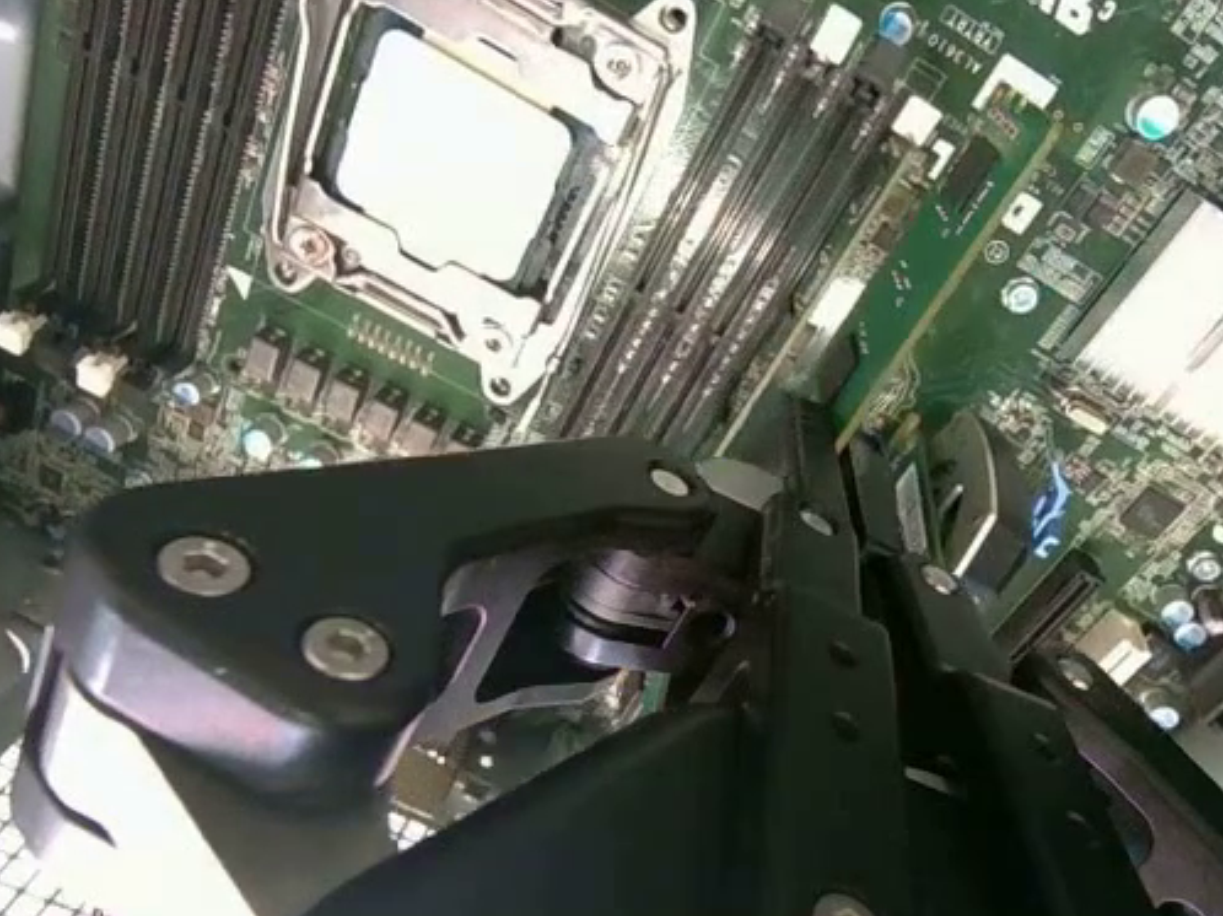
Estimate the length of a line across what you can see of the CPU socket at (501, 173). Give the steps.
True span ~ 7.7 cm
Edges: (283, 110), (632, 211)
Apparent span = sqrt((632 - 283)**2 + (211 - 110)**2) = 363 px
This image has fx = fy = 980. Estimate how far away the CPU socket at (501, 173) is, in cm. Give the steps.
Distance = focal length * true span / apparent span = 980 * 7.7 / 363 = 20.8 cm
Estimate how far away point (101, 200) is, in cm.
22.1
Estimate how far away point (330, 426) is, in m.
0.25
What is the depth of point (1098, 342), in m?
0.21
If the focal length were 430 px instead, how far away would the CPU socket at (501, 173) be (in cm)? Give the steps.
Distance = focal length * true span / apparent span = 430 * 7.7 / 363 = 9.1 cm
